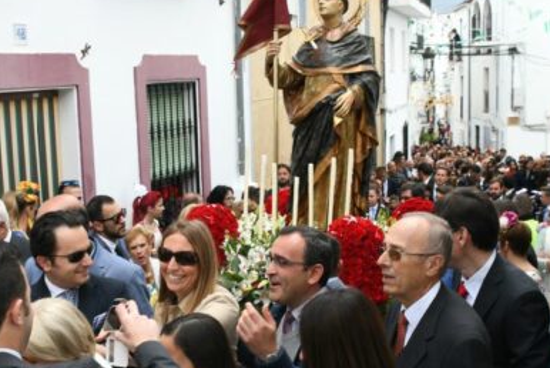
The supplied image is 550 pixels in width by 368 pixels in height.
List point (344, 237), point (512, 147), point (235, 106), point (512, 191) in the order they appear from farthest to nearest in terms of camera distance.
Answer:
point (512, 147), point (512, 191), point (235, 106), point (344, 237)

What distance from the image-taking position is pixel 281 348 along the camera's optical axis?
9.57 feet

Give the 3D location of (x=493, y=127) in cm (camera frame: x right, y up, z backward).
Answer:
(845, 216, -3627)

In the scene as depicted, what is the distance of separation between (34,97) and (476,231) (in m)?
4.78

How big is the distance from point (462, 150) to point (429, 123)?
2126cm

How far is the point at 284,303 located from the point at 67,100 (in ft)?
15.1

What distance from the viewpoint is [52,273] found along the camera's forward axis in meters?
3.93

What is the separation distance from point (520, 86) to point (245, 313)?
28883mm

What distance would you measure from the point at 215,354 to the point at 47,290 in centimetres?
145

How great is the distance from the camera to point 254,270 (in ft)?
14.7

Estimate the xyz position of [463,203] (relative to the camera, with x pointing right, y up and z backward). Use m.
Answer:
(0.74, -0.08, -3.66)

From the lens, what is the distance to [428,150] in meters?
24.4

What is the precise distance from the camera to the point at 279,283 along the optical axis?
3528 millimetres

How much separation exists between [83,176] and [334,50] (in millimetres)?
2653

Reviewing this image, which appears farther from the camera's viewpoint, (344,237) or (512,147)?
(512,147)

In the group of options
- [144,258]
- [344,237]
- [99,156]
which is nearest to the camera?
[344,237]

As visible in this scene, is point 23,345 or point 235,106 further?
point 235,106

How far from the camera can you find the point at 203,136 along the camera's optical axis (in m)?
10.2

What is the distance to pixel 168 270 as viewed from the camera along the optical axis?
3886 millimetres

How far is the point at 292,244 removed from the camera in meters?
3.49

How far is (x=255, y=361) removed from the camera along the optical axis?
325 cm

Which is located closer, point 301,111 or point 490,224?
point 490,224

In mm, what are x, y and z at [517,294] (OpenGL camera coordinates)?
(870, -396, -3338)
